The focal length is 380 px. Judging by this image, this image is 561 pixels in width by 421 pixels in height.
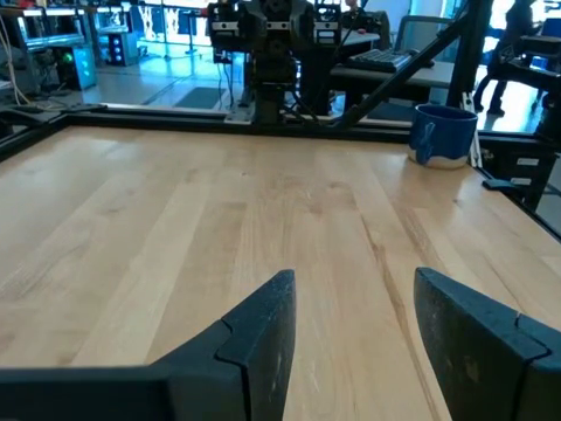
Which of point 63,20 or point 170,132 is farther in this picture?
point 63,20

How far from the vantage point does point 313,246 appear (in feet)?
1.284

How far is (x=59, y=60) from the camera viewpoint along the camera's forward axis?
12.456ft

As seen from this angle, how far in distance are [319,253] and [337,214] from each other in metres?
0.092

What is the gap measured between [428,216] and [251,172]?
10.17 inches

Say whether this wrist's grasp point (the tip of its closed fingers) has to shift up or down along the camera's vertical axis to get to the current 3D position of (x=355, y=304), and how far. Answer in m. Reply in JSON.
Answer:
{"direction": "down", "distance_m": 0.058}

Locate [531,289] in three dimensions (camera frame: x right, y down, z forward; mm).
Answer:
(233, 73, 328)

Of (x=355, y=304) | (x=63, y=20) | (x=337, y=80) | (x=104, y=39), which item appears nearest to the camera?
(x=355, y=304)

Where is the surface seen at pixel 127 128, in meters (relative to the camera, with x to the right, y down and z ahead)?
(-0.281, -0.153, 0.734)

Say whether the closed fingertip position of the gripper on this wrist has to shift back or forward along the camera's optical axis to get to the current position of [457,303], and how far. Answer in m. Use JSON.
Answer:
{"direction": "back", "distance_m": 0.031}

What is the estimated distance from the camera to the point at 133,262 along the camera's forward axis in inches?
14.12

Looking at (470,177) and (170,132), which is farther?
(170,132)

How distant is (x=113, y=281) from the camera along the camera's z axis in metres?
0.334

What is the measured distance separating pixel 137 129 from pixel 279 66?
0.288 m

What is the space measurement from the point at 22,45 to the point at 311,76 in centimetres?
359.0

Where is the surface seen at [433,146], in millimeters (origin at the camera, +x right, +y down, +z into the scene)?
(248, -103, 593)

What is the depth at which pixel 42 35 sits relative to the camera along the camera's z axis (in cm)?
382.4

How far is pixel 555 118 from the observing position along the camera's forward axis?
2.271 ft

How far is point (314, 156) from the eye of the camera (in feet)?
2.108

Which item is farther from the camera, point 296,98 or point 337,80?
point 337,80

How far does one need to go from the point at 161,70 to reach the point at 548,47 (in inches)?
176.54

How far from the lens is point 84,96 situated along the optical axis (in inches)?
139.06

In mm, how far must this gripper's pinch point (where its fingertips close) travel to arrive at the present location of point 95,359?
223

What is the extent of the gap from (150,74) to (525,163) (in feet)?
14.423

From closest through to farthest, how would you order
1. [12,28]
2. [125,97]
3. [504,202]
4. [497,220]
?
[497,220] < [504,202] < [125,97] < [12,28]

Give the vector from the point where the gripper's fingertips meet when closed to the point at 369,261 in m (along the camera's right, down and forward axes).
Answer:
(0.068, 0.030, 0.259)

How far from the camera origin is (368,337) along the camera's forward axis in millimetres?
277
